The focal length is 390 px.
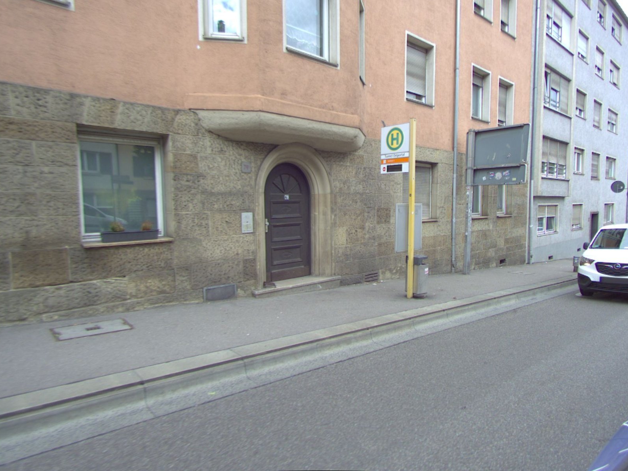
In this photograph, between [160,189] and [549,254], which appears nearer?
[160,189]

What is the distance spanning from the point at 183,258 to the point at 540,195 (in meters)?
14.9

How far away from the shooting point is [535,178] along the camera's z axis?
1498 cm

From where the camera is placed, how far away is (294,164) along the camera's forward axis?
305 inches

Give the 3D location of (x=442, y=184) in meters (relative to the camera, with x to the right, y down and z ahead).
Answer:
(3.61, -1.37, 10.79)

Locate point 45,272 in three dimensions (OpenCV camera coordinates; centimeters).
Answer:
(-337, 45, 498)

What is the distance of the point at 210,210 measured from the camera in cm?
635

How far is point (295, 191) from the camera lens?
28.4ft

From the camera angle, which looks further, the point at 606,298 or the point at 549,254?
the point at 549,254

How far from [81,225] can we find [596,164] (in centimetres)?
2454

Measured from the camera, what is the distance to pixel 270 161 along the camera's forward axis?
7.04 m

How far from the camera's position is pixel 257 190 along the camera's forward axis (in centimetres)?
686

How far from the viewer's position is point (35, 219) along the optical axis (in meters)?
4.90

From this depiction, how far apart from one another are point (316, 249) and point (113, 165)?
13.3 ft

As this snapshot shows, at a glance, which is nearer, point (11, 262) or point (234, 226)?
point (11, 262)

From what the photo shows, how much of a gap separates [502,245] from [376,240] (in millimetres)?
6884

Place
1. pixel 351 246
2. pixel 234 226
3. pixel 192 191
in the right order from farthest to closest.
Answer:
pixel 351 246 > pixel 234 226 > pixel 192 191

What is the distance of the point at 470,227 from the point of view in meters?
11.1

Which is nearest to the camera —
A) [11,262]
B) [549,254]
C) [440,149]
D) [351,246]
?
[11,262]

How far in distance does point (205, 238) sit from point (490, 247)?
1010 cm

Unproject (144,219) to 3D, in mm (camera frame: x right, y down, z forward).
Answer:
(-2589, -238, 6010)

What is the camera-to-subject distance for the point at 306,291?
7.54 metres

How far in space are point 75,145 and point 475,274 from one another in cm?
1005
